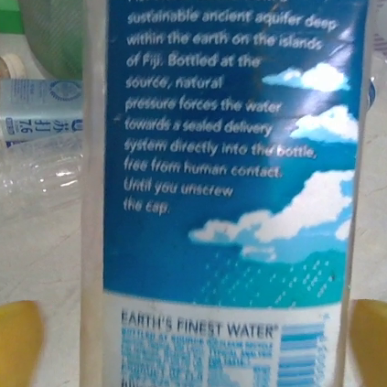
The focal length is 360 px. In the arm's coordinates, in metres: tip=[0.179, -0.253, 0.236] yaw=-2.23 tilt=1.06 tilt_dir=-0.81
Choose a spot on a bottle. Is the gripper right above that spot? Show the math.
Bottle: pixel (228, 184)
Where the gripper would land: (194, 320)
Gap right in the picture ≈ -0.007 m (as if seen from straight overhead; perspective puts the point's pixel right of the landing spot)
Gap up in the picture ≈ 0.009 m
Picture right, in the arm's axes = (cos(yaw), sin(yaw)) = (cos(-2.23), sin(-2.23)) = (-0.612, -0.790)
Picture up, in the arm's axes = (-sin(yaw), cos(yaw)) = (0.790, -0.612)
Move = gap right · picture right + gap up · picture up = -0.007 · (-0.612, -0.790) + 0.009 · (0.790, -0.612) = (0.011, 0.000) m
Target = tip + move = (0.179, -0.253) + (0.011, 0.000) = (0.190, -0.253) m
Length of the move = √(0.011² + 0.000²) = 0.011 m
Lined up (within 0.02 m)? 0.011 < 0.02, so yes
